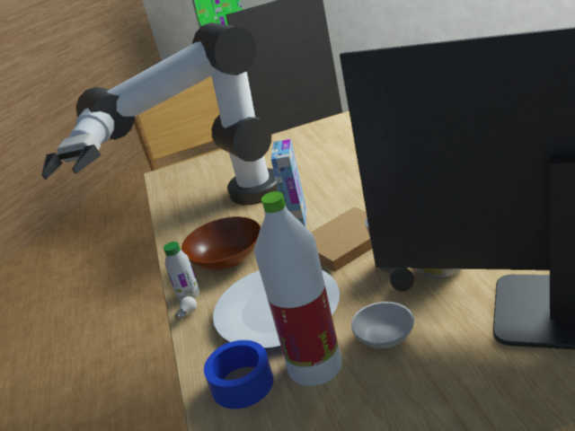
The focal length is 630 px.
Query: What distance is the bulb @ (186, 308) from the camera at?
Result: About 1.17 meters.
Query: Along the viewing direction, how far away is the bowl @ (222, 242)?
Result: Roughly 1.37 meters.
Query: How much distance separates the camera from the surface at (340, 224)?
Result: Estimated at 1.30 meters.
